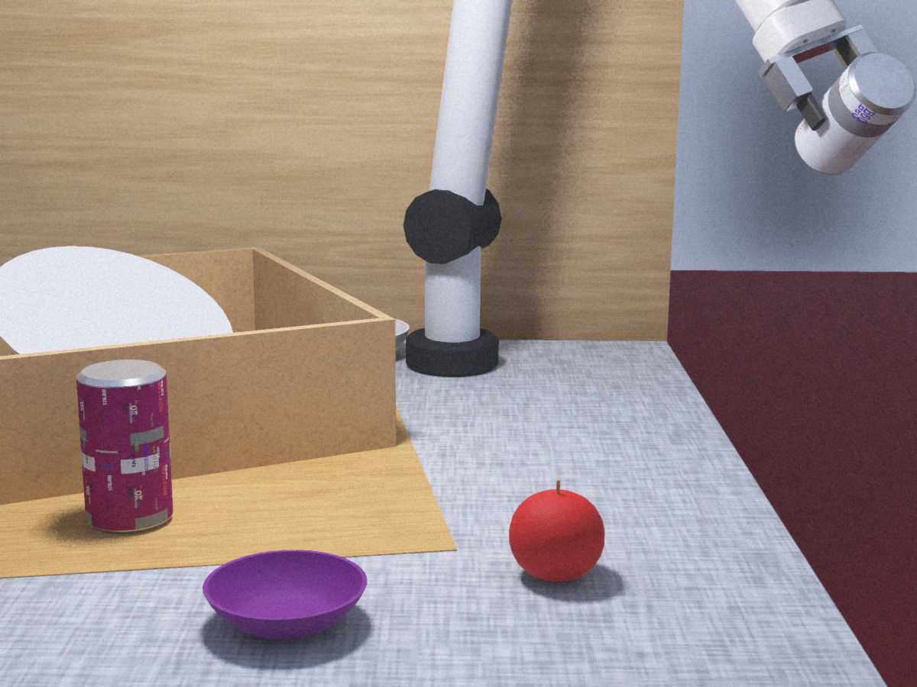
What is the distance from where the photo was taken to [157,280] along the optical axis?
4.292 feet

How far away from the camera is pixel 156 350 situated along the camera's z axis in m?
1.06

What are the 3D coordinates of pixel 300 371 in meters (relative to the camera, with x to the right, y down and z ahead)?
(-0.137, 0.024, 1.126)

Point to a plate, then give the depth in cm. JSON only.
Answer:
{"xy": [98, 301], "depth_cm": 126.5}

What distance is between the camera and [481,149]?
137.4 centimetres

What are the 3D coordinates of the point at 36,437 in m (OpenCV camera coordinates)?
(-0.339, 0.076, 1.038)

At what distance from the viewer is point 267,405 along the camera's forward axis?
1.12 m

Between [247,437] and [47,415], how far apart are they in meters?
0.17

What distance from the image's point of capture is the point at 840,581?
2.57 m

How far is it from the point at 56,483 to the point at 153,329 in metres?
0.24

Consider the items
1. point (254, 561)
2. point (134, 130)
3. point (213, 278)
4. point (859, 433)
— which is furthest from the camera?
point (859, 433)

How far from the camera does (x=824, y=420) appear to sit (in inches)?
141.50

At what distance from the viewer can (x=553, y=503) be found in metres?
0.89

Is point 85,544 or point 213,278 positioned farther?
point 213,278

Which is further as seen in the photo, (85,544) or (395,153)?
(395,153)

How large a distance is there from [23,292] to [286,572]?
49.1cm

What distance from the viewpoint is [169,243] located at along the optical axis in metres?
1.61

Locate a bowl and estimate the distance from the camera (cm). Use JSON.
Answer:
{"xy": [285, 592], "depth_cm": 87.4}

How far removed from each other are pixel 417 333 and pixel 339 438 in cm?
32.3
